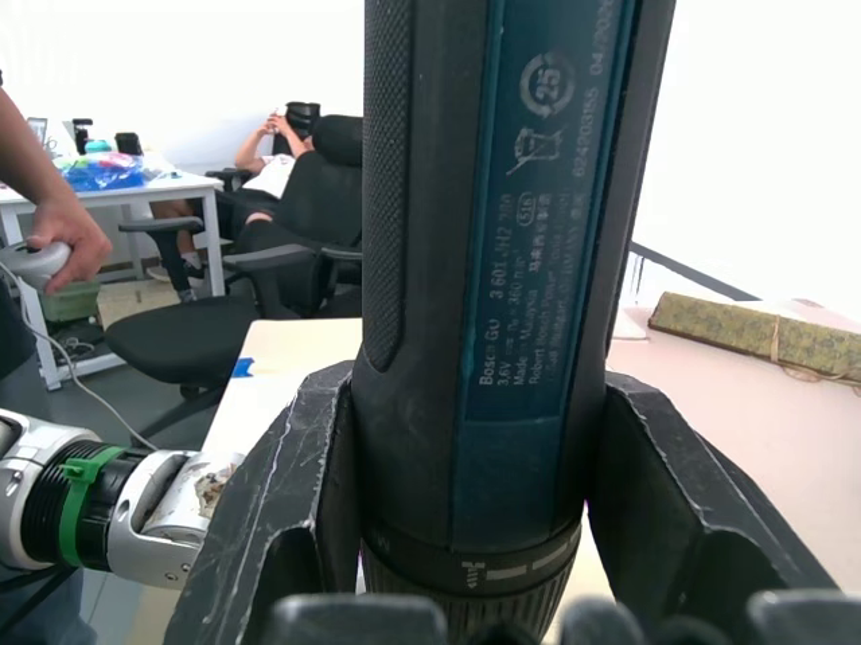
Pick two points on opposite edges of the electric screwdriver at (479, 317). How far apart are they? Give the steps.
Physical span ≈ 3.1 cm
Opposite edges: (364, 313), (611, 323)
Span in pixels = √((611 - 364)² + (323 - 313)²) = 247 px
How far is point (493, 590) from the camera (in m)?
0.076
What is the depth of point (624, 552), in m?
0.070
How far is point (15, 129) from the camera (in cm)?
55.1
